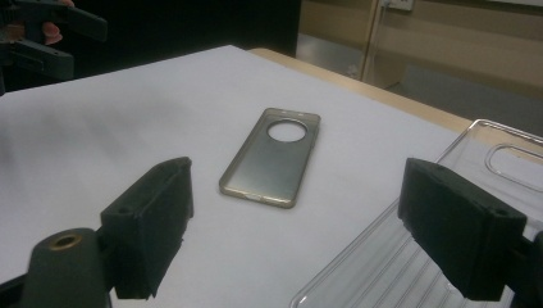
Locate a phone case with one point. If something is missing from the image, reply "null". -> (272, 159)
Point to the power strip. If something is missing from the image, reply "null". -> null
